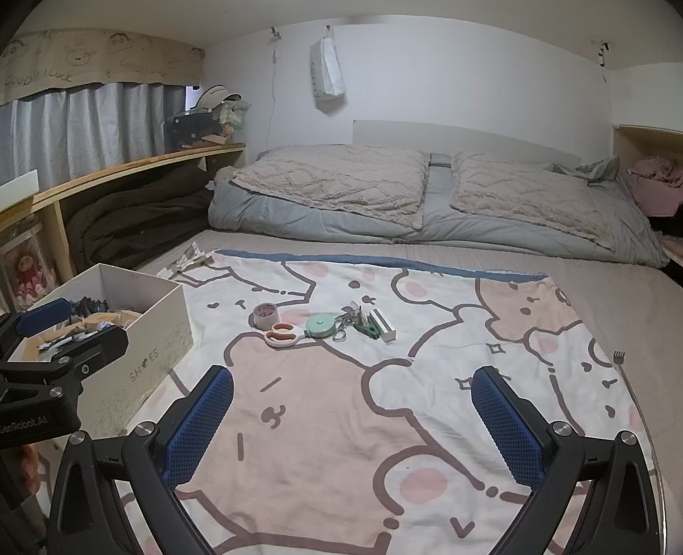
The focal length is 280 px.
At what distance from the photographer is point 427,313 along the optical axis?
49.3 centimetres

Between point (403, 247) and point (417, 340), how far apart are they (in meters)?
0.483

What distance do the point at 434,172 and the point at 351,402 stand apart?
1.013 meters

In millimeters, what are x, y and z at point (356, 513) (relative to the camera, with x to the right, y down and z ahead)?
(11, 211, 190)

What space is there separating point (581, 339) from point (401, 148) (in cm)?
98.6

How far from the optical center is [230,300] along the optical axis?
21.75 inches

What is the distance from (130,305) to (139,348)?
0.206 m

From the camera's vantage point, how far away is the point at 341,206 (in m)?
0.911

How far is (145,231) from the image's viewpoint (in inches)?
26.81

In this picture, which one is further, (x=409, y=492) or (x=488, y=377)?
(x=409, y=492)

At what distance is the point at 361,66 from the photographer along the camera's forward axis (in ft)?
3.334

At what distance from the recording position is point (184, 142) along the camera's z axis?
1107mm

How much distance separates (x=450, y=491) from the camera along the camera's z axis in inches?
7.88

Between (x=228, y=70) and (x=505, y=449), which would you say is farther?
(x=228, y=70)

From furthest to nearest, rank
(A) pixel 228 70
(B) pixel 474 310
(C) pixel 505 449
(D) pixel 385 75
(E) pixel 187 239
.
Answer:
(A) pixel 228 70 > (D) pixel 385 75 > (E) pixel 187 239 > (B) pixel 474 310 > (C) pixel 505 449

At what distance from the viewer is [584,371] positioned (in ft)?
0.987

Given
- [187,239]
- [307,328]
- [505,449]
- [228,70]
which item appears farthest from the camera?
[228,70]

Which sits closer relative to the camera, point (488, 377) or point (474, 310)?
point (488, 377)

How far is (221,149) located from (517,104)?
136.7 centimetres

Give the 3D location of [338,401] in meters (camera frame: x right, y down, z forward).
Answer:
(-0.005, 0.151, 0.322)

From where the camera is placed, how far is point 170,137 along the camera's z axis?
42.55 inches

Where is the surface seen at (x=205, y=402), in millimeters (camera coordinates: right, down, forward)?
(-48, 43, 84)

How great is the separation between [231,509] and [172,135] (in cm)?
147.5
